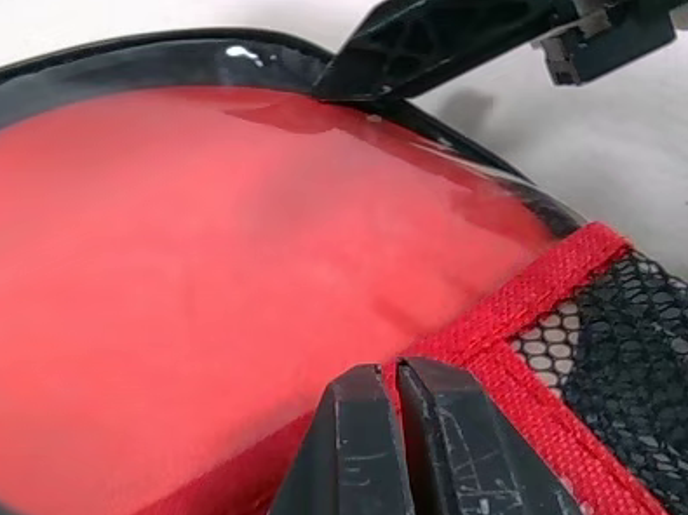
The surface at (389,491) appears at a camera distance of 2.6 in.
The nearer to the camera, of the surface at (434,199) and the surface at (512,277), is the surface at (512,277).
Of the surface at (183,449) and the surface at (429,138), the one farther from the camera is the surface at (429,138).
distance from the surface at (434,199) to the surface at (389,491) is roughly 4.6 in
Taking depth into account, the surface at (183,449) and the surface at (455,454) are 2.3 in apart.
Out of the surface at (307,133) and the surface at (455,454), closest to the camera is the surface at (455,454).
